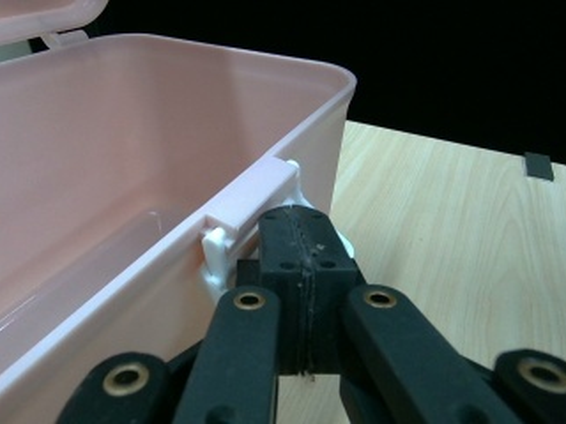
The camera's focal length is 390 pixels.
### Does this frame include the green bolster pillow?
No

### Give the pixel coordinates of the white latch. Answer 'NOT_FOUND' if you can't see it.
(225, 242)

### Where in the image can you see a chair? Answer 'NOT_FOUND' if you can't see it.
NOT_FOUND

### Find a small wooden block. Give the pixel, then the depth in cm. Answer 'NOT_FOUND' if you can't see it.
NOT_FOUND

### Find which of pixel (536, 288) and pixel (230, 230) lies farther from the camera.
Pixel (536, 288)

